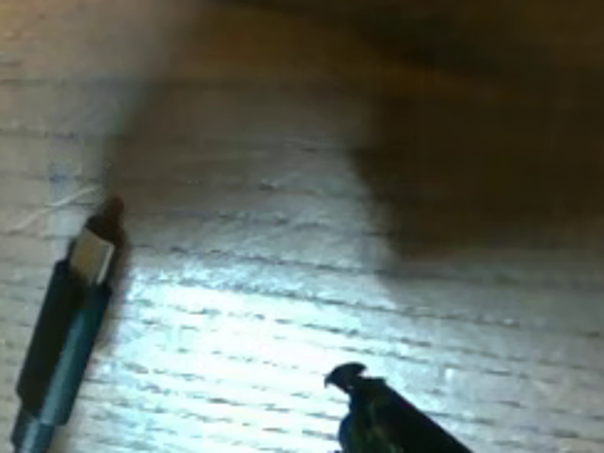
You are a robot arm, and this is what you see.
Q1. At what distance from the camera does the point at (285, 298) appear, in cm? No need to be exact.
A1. Roughly 12 cm

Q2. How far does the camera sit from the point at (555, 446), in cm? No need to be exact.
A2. Roughly 12 cm

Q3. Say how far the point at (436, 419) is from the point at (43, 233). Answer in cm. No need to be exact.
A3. Roughly 6 cm

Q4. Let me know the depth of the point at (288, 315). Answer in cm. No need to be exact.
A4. Roughly 12 cm

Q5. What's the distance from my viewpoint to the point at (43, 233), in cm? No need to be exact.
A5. Roughly 12 cm

